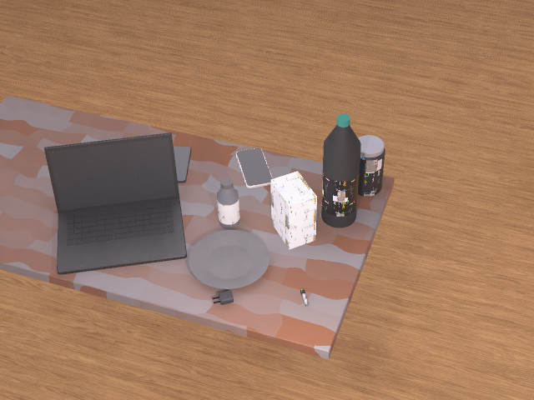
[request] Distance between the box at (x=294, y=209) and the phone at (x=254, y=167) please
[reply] Around 0.33 metres.
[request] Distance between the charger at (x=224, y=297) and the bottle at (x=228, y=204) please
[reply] Around 0.25 metres.
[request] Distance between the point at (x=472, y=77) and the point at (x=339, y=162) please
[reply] Around 2.29 metres.
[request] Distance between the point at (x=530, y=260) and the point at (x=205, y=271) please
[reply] Around 1.64 metres.
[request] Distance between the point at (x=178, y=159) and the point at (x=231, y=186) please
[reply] Around 0.32 metres.
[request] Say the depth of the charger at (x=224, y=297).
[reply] Around 1.97 metres.
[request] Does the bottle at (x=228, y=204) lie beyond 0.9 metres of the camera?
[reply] Yes.
